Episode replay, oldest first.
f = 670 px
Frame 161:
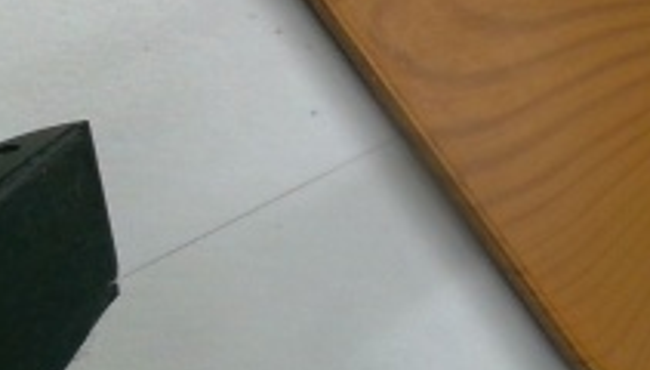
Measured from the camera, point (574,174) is 7.8 in away.
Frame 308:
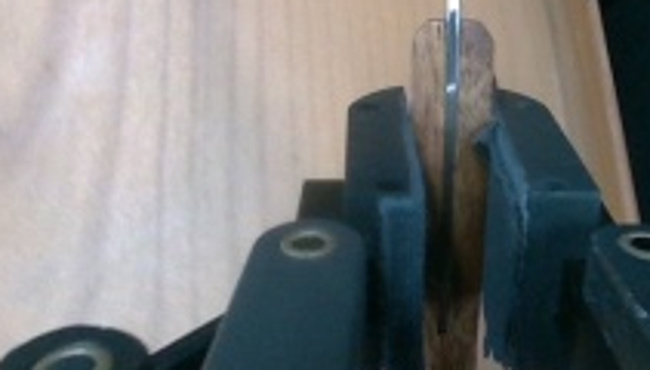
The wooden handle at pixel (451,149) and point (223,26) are 3.8 in apart.
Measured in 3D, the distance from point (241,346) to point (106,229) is 4.2 in.
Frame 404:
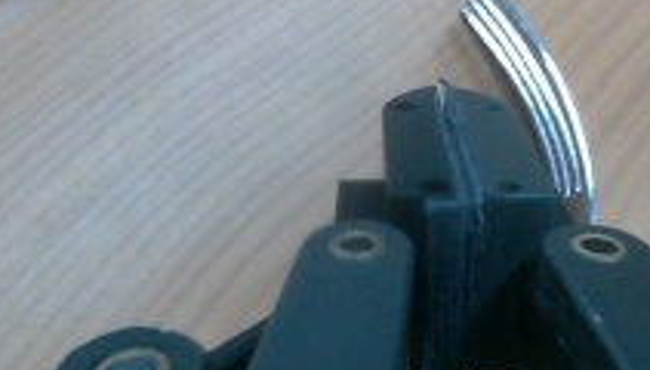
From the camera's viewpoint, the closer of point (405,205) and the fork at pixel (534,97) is point (405,205).
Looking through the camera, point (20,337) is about 4.3 in away.
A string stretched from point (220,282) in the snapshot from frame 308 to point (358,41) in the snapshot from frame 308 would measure 2.7 in.
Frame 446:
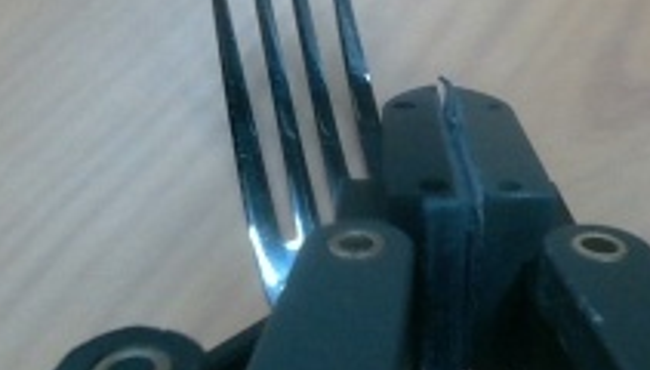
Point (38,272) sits 4.0 in from the camera.
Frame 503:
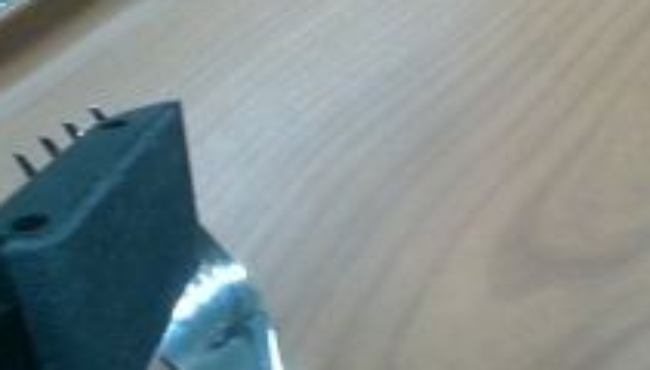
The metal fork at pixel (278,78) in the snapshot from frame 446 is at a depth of 4.3 in.
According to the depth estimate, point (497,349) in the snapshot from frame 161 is 6.9 in from the camera.
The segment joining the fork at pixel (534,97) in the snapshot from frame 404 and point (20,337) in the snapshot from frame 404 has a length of 3.9 in.
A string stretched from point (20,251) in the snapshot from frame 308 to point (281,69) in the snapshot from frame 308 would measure 2.9 in.
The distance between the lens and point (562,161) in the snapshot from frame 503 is 6.6 in.
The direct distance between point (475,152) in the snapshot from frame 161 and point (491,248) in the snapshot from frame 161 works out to 1.2 in.
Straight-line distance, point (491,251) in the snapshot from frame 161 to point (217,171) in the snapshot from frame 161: 3.1 in.
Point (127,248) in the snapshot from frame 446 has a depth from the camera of 4.1 in.
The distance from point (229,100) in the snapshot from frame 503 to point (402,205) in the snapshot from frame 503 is 1.9 in.
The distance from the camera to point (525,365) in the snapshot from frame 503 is 5.9 in.
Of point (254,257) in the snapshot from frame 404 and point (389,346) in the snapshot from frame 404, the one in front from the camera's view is point (389,346) in the snapshot from frame 404.
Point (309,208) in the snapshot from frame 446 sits 4.2 in from the camera.
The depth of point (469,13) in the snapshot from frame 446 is 4.4 in.
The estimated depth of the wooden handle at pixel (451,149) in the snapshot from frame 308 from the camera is 3.5 in.
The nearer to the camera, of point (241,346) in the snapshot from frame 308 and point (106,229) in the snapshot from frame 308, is point (241,346) in the snapshot from frame 308.
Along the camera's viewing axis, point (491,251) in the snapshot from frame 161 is 7.1 in out.
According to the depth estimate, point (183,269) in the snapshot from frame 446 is 4.1 in from the camera.
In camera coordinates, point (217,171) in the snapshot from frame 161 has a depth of 7.2 in.
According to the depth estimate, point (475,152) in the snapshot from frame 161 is 7.7 in from the camera.
